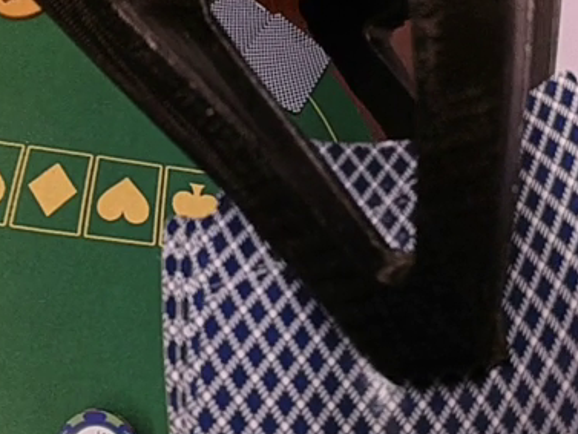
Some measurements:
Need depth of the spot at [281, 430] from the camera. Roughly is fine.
Roughly 6 centimeters from the viewpoint.
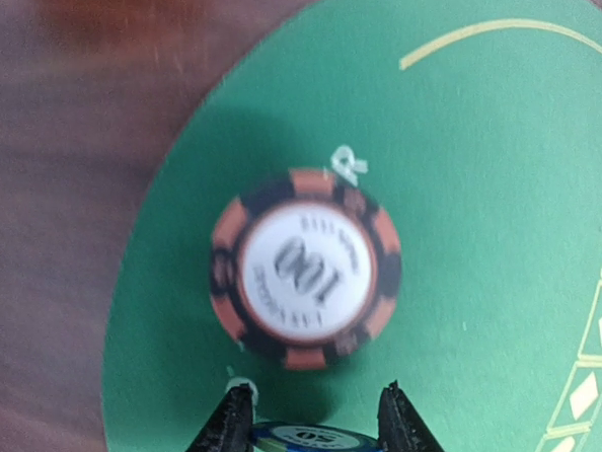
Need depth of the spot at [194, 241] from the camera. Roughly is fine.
Roughly 10 centimeters from the viewpoint.
